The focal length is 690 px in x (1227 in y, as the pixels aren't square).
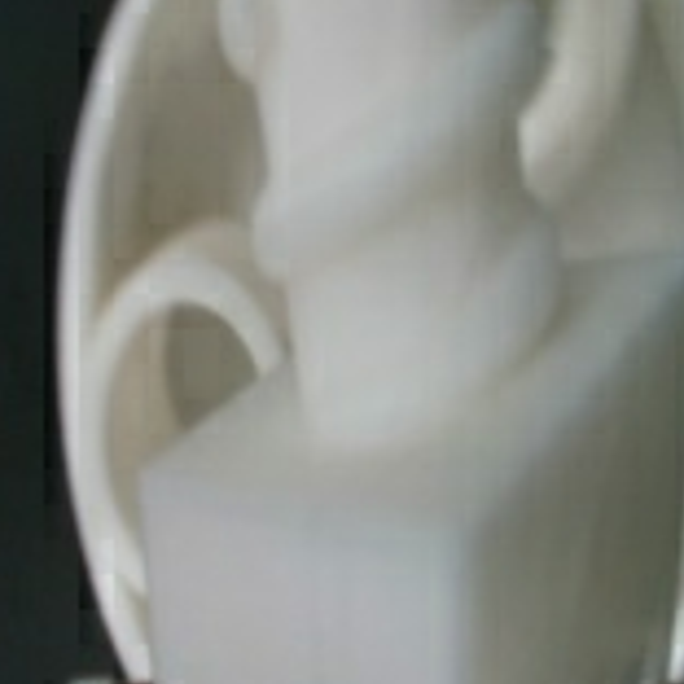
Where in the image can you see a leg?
(388, 598)

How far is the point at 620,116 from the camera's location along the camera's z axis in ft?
0.388

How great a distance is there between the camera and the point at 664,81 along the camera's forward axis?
4.65 inches

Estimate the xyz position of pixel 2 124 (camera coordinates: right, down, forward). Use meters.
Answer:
(-0.061, -0.022, 0.127)

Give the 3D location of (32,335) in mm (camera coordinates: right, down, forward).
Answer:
(-58, -1, 133)

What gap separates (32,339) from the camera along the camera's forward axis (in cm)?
13.3

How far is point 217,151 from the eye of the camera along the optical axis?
0.106 metres

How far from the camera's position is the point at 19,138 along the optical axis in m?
0.127

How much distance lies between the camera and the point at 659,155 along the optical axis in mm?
120

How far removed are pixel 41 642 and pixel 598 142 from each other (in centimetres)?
12.1

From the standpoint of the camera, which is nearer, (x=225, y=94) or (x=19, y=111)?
(x=225, y=94)

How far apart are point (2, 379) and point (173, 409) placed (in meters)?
0.039

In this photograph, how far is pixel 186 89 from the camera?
10.5 centimetres

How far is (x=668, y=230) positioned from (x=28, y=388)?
0.393 ft

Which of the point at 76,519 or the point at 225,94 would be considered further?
the point at 76,519

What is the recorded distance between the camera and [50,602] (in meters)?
0.142
